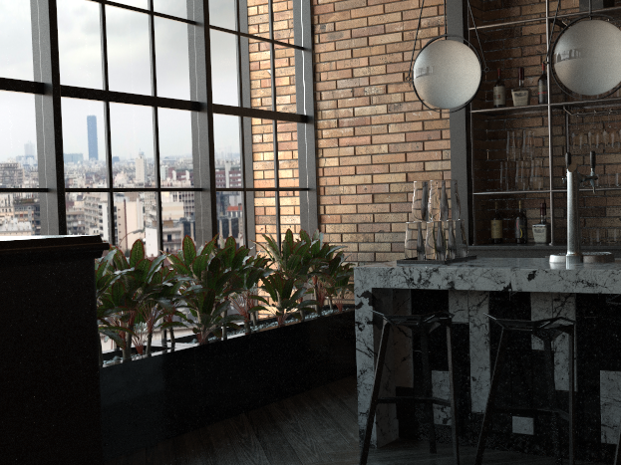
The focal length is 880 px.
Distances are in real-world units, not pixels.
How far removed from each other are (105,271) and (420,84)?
184cm

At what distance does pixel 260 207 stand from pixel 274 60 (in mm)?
1088

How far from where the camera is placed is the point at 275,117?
254 inches

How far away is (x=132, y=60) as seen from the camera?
17.4 ft

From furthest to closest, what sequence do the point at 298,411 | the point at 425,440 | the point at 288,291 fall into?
the point at 288,291 > the point at 298,411 > the point at 425,440

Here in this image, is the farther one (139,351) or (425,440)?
(139,351)

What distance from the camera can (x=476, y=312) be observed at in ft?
13.8

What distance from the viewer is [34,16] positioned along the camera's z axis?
473 centimetres

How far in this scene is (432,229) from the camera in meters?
4.41

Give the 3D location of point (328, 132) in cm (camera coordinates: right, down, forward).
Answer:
(14, -75, 671)

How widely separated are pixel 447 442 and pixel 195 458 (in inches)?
48.7

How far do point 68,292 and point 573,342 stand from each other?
7.31ft

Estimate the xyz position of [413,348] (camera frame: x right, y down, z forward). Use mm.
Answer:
(517, 582, 4424)

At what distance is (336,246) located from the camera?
6.36 meters

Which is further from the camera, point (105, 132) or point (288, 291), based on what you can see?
point (288, 291)

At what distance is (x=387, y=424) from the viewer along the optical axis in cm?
442

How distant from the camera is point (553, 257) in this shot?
4.16 metres

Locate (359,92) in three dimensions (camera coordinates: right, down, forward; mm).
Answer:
(363, -1040, 6541)

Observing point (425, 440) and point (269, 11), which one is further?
point (269, 11)

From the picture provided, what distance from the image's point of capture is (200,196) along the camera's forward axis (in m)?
5.80

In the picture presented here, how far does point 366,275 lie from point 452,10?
2.58 meters

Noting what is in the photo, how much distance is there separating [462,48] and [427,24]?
2000 millimetres

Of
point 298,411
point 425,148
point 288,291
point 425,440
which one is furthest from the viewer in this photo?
point 425,148
